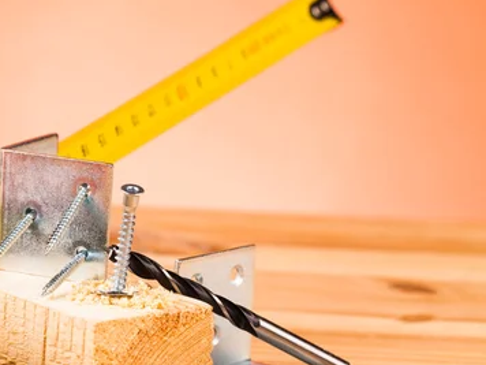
Estimate the camera's range to the screw at (126, 238). A rough figure will do.
About 31 inches from the camera.

